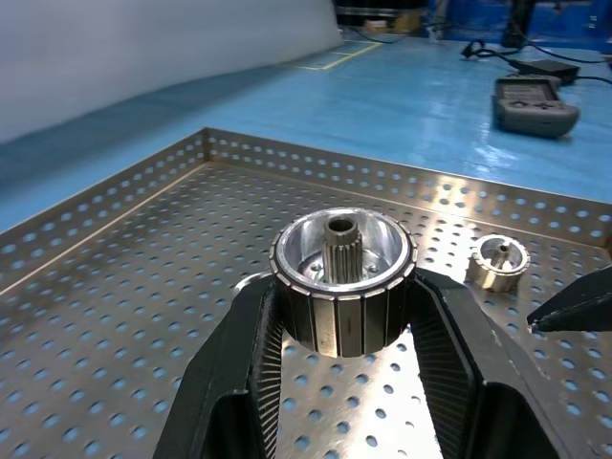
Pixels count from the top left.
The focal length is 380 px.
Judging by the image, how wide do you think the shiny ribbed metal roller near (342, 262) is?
Roughly 3.0 cm.
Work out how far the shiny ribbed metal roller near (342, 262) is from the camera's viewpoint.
I'd say 9.0 cm.
